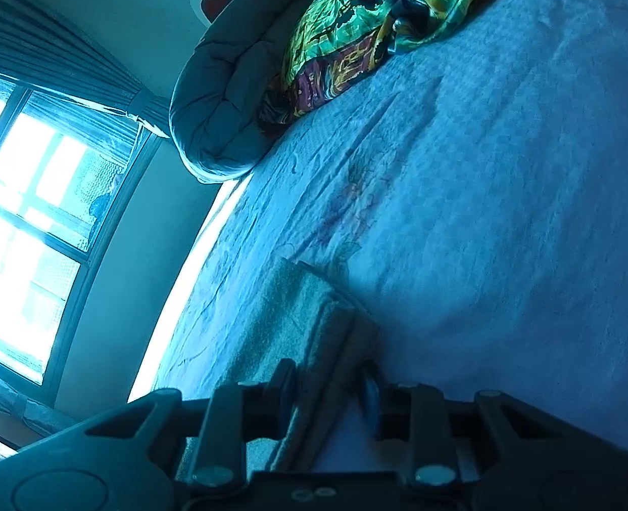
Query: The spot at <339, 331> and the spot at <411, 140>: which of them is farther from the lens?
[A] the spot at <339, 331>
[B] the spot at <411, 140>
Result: B
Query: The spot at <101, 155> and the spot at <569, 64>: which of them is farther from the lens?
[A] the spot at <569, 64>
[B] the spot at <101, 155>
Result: B
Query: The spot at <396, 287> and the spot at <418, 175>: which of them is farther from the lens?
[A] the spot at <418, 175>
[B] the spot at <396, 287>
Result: A
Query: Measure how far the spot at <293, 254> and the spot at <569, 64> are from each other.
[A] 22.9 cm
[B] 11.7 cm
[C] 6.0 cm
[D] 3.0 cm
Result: A
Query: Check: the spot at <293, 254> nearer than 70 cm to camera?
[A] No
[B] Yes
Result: B
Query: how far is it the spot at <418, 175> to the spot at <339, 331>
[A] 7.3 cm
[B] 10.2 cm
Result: B
